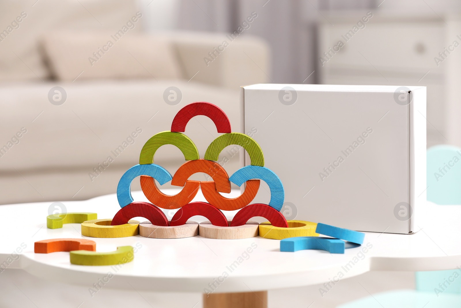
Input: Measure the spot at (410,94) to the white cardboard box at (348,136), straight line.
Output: 9.8 centimetres
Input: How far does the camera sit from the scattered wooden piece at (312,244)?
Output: 94.6 centimetres
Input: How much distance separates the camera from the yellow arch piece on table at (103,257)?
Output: 87.2 centimetres
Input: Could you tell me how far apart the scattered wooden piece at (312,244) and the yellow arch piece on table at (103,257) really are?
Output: 25.5 centimetres
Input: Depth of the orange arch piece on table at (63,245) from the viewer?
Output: 93.2 centimetres
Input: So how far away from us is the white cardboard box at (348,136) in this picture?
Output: 102.9 centimetres
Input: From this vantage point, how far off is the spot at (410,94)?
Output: 99.3 centimetres
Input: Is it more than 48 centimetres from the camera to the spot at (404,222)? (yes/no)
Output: yes
